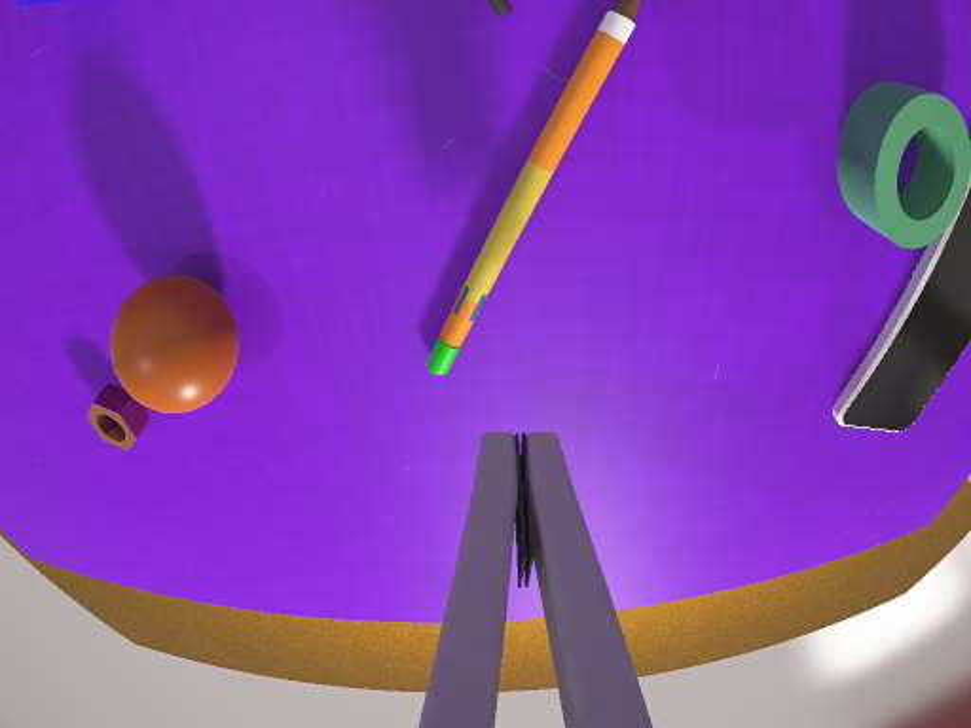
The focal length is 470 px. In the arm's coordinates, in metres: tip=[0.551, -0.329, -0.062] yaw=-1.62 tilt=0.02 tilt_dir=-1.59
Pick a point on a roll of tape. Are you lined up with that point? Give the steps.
Roll of tape: at (879, 154)
Where the gripper would land: (511, 373)
Offset right in the picture ≈ 0.100 m
Offset up in the picture ≈ 0.092 m
Picture right, in the arm's axes = (cos(yaw), sin(yaw)) = (cos(-1.62), sin(-1.62)) = (-0.049, -0.999)
Picture up, in the arm's axes = (-sin(yaw), cos(yaw)) = (0.999, -0.049)
Move = offset right × picture right + offset up × picture up = 0.100 × (-0.049, -0.999) + 0.092 × (0.999, -0.049) = (0.087, -0.104) m
Target = tip + move = (0.551, -0.329) + (0.087, -0.104) = (0.638, -0.433) m
Distance to move = √(0.087² + (-0.104)²) = 0.136 m
Lined up (within 0.02 m)? 0.136 ≥ 0.02, so no
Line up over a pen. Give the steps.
Pen: at (535, 179)
Where the gripper would land: (511, 373)
Offset right in the picture ≈ 0.003 m
Offset up in the picture ≈ 0.068 m
Picture right, in the arm's axes = (cos(yaw), sin(yaw)) = (cos(-1.62), sin(-1.62)) = (-0.049, -0.999)
Picture up, in the arm's axes = (-sin(yaw), cos(yaw)) = (0.999, -0.049)
Move = offset right × picture right + offset up × picture up = 0.003 × (-0.049, -0.999) + 0.068 × (0.999, -0.049) = (0.068, -0.006) m
Target = tip + move = (0.551, -0.329) + (0.068, -0.006) = (0.619, -0.335) m
Distance to move = √(0.068² + (-0.006)²) = 0.068 m
Lined up before the move (within 0.02 m)? 0.068 ≥ 0.02, so no
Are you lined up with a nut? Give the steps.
Nut: at (122, 412)
Where the gripper would land: (511, 373)
Offset right in the picture ≈ -0.162 m
Offset up in the picture ≈ -0.012 m
Picture right, in the arm's axes = (cos(yaw), sin(yaw)) = (cos(-1.62), sin(-1.62)) = (-0.049, -0.999)
Picture up, in the arm's axes = (-sin(yaw), cos(yaw)) = (0.999, -0.049)
Move = offset right × picture right + offset up × picture up = -0.162 × (-0.049, -0.999) + (-0.012) × (0.999, -0.049) = (-0.004, 0.162) m
Target = tip + move = (0.551, -0.329) + (-0.004, 0.162) = (0.547, -0.167) m
Distance to move = √((-0.004)² + 0.162²) = 0.162 m
Lined up (within 0.02 m)? 0.162 ≥ 0.02, so no
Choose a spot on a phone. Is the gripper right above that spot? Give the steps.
Phone: at (916, 336)
Where the gripper would land: (511, 373)
Offset right in the picture ≈ 0.175 m
Offset up in the picture ≈ 0.025 m
Picture right, in the arm's axes = (cos(yaw), sin(yaw)) = (cos(-1.62), sin(-1.62)) = (-0.049, -0.999)
Picture up, in the arm's axes = (-sin(yaw), cos(yaw)) = (0.999, -0.049)
Move = offset right × picture right + offset up × picture up = 0.175 × (-0.049, -0.999) + 0.025 × (0.999, -0.049) = (0.016, -0.176) m
Target = tip + move = (0.551, -0.329) + (0.016, -0.176) = (0.567, -0.505) m
Distance to move = √(0.016² + (-0.176)²) = 0.177 m
Lined up (within 0.02 m)? 0.177 ≥ 0.02, so no
